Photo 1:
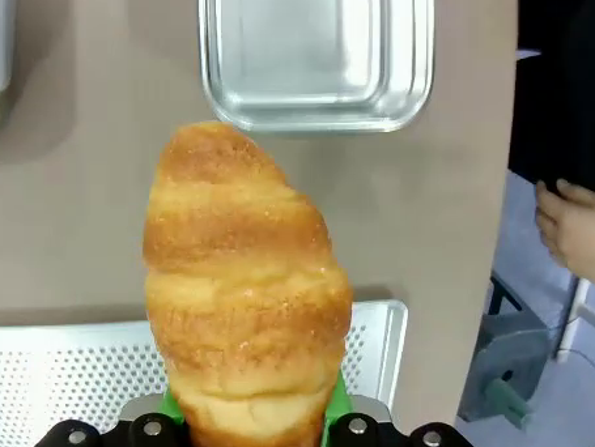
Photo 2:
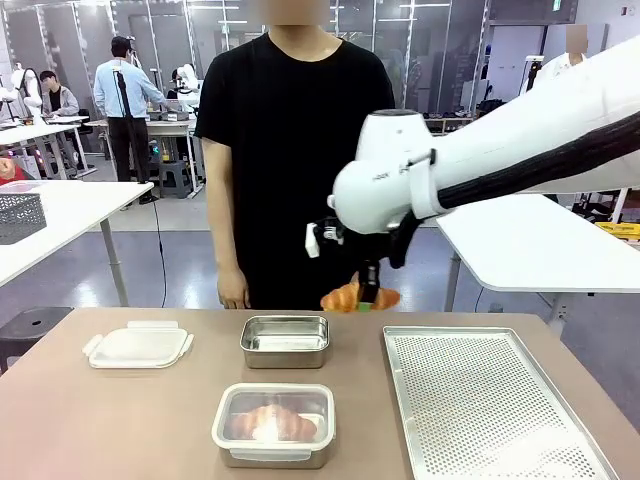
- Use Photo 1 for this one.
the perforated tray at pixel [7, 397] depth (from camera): 30.0 cm
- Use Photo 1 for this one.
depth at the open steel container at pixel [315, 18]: 28.1 cm
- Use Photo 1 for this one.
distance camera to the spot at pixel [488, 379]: 107.2 cm
